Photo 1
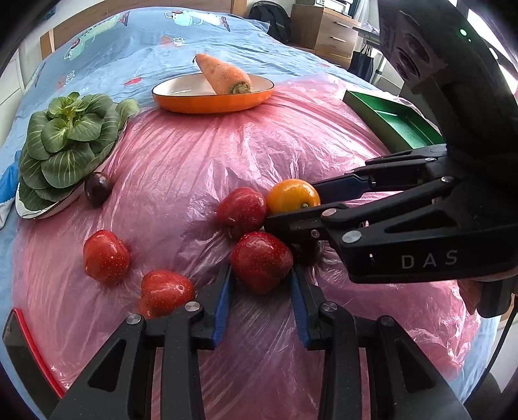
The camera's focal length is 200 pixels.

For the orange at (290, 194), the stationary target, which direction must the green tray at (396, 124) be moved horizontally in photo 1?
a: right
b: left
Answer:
b
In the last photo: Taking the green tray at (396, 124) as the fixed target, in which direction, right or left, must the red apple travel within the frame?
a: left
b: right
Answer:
b
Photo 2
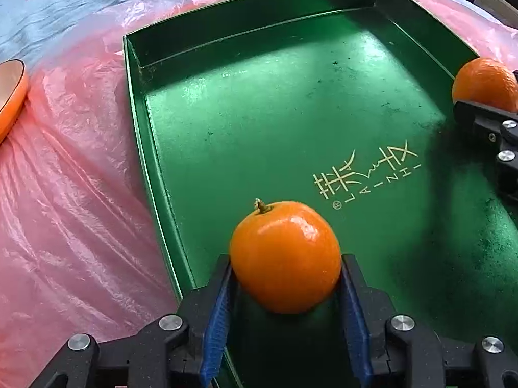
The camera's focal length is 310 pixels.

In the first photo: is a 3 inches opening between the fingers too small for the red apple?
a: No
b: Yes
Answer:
a
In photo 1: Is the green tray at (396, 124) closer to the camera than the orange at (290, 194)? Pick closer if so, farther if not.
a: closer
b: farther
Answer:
b
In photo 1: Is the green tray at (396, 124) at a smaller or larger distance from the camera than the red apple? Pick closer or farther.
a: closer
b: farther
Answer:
b
